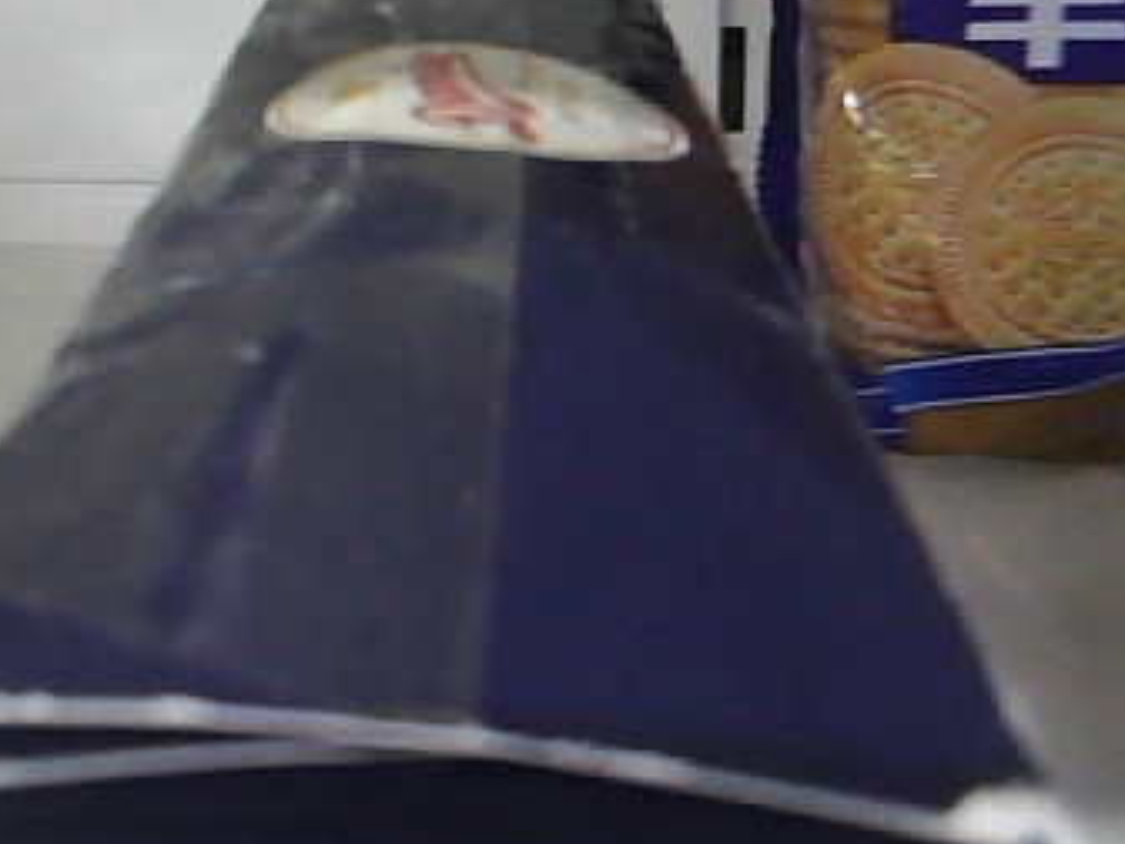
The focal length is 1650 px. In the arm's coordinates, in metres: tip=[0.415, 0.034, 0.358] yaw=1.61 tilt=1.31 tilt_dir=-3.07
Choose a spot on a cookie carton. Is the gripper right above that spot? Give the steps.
Cookie carton: at (450, 818)
Going straight down, the gripper lands at: (458, 839)
Gap right in the picture ≈ 0.004 m
Gap up in the picture ≈ -0.037 m
Picture right, in the arm's axes = (cos(yaw), sin(yaw)) = (cos(1.61), sin(1.61)) = (-0.039, 0.999)
Picture up, in the arm's axes = (-sin(yaw), cos(yaw)) = (-0.999, -0.039)
Move = gap right × picture right + gap up × picture up = 0.004 × (-0.039, 0.999) + (-0.037) × (-0.999, -0.039) = (0.037, 0.005) m
New position = tip + move = (0.415, 0.034) + (0.037, 0.005) = (0.452, 0.039) m
Distance to move = √(0.037² + 0.005²) = 0.037 m
Lined up (within 0.02 m)? 0.037 ≥ 0.02, so no
